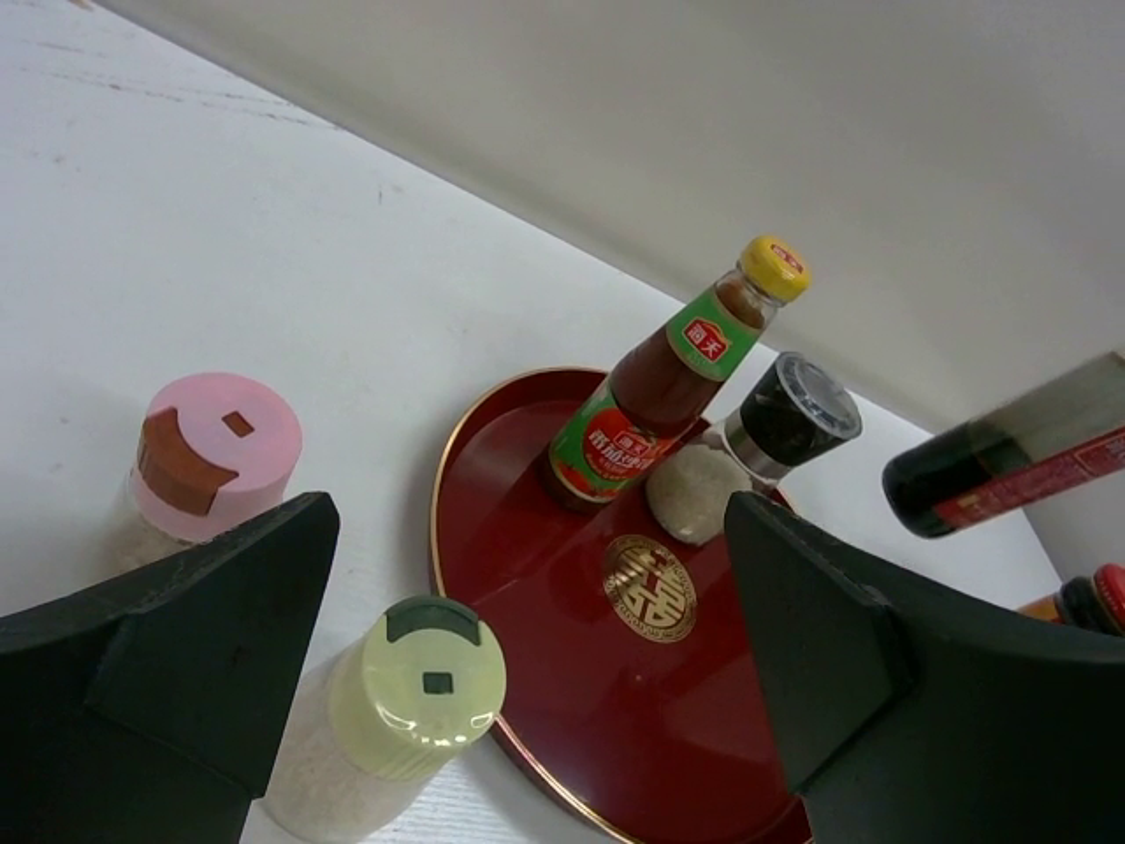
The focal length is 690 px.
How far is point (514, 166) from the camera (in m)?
0.601
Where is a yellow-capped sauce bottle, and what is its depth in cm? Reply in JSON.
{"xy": [661, 385], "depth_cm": 34.5}
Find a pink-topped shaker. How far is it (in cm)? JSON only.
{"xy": [220, 435], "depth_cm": 21.2}
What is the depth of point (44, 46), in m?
0.424
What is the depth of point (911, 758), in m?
0.072
